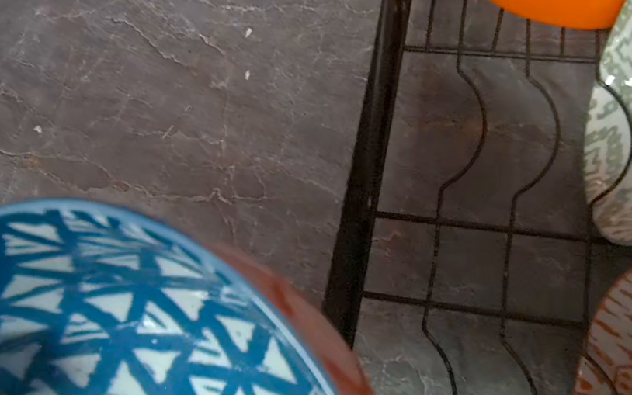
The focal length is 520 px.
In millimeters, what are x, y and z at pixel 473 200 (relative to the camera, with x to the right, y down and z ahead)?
(85, 1, 271)

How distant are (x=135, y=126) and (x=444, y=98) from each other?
0.620 ft

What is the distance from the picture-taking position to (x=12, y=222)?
99 mm

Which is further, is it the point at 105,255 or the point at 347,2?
the point at 347,2

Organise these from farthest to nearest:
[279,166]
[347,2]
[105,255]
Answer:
[347,2] > [279,166] > [105,255]

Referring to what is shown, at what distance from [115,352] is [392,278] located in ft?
0.534

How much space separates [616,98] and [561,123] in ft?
0.111

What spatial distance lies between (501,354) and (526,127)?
0.114m

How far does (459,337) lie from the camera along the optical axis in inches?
9.93

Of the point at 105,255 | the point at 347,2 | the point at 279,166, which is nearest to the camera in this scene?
the point at 105,255

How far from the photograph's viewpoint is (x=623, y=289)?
0.195 m

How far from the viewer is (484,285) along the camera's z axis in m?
0.256

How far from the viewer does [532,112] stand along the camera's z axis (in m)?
0.277

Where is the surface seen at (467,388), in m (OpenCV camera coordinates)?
(0.074, 0.086, 0.245)

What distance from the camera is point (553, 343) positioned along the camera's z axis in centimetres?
24.0

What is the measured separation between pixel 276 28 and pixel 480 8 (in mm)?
127

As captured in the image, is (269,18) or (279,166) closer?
(279,166)

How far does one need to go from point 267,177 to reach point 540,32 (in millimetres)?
177

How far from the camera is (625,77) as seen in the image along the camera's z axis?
243 mm

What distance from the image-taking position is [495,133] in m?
0.279

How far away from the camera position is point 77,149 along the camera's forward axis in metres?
0.346

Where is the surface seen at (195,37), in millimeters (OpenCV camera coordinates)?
(-74, -97, 352)

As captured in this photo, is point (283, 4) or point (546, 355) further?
point (283, 4)
